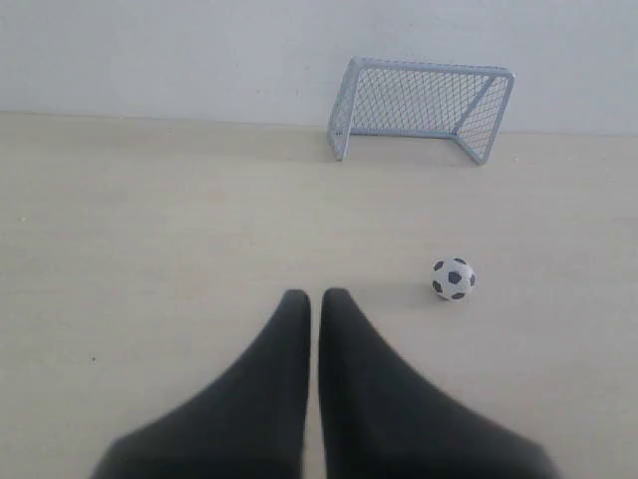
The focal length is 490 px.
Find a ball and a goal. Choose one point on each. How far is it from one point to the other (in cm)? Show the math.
Ball: at (453, 274), depth ≈ 39.7 cm
Goal: at (400, 99), depth ≈ 67.4 cm
Difference across the image ≈ 20.8 cm
Depth difference = 67.4 - 39.7 = 27.7 cm
Total distance = sqrt(difference across the image^2 + depth difference^2) = sqrt(20.8^2 + 27.7^2) = 34.6 cm
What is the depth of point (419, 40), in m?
0.649
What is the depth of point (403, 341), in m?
0.372
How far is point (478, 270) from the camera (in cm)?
45.6
